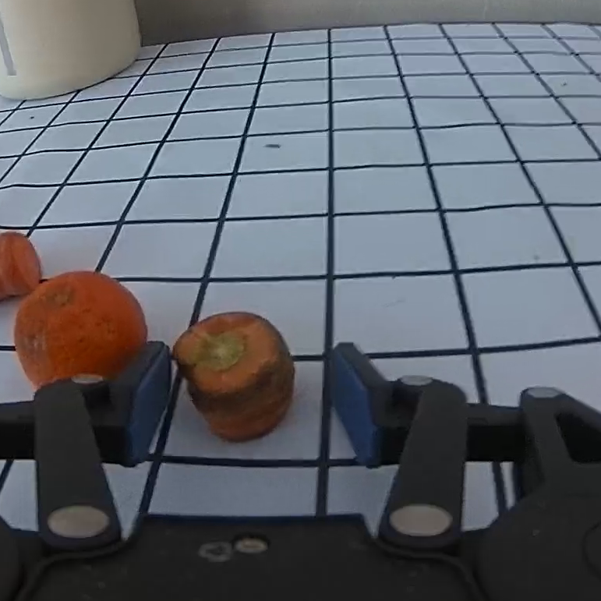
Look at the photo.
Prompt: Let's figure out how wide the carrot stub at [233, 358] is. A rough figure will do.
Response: Looks like 3 cm.

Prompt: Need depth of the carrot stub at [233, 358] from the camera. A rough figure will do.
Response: Roughly 14 cm from the viewpoint.

